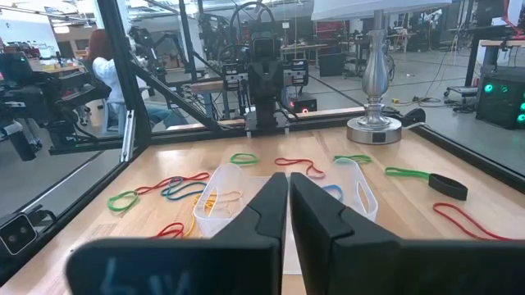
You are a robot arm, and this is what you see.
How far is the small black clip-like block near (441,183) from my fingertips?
About 0.404 meters straight-line.
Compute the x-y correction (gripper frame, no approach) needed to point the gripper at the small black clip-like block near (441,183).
You'd move 0.268 meters to the right and 0.141 meters down.
